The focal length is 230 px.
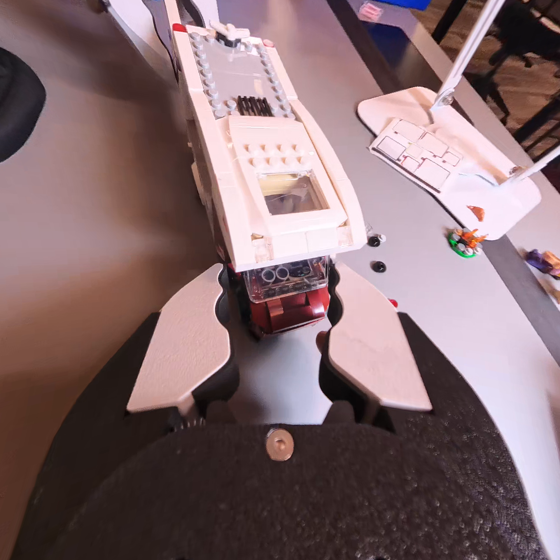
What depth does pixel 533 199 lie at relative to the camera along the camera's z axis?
0.957 ft

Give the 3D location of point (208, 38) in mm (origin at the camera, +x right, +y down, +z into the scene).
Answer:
(-43, -147, 142)

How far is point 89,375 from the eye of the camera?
132 millimetres

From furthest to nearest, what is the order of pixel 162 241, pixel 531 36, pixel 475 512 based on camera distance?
pixel 531 36 → pixel 162 241 → pixel 475 512

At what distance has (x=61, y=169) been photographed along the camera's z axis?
0.177 meters

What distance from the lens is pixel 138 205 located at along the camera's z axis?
179 mm

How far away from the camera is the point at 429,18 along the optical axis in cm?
231.9

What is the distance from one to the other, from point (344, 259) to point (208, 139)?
136mm

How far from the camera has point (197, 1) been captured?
0.593ft

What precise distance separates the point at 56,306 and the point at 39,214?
0.070 metres

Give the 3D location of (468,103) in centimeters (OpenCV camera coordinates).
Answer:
(29.4, -27.5, 36.6)

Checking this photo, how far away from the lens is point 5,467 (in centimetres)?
11.1

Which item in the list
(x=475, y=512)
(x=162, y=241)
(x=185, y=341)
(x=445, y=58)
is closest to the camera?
(x=475, y=512)

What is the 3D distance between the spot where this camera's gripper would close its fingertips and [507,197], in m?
0.318

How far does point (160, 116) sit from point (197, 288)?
207mm

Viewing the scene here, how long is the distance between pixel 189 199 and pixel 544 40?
8.566 feet

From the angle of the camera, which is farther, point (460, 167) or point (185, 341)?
point (460, 167)

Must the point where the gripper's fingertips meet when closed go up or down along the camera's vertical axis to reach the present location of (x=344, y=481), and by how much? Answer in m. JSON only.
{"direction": "down", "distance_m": 0.046}

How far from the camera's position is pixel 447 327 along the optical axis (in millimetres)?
197

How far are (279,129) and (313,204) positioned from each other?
0.146 ft

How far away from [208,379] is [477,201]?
336mm

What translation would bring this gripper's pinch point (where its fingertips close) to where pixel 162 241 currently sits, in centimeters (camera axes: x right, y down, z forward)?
(-8.5, -2.0, 2.8)

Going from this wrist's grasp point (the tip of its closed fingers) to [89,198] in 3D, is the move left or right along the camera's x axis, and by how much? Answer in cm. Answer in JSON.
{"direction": "left", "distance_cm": 13.9}

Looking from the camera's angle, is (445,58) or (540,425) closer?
(540,425)

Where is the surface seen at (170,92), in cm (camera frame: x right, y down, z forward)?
(-10.9, -18.6, 23.4)

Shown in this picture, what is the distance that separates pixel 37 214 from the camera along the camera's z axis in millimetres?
160

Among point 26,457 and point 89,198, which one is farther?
point 89,198
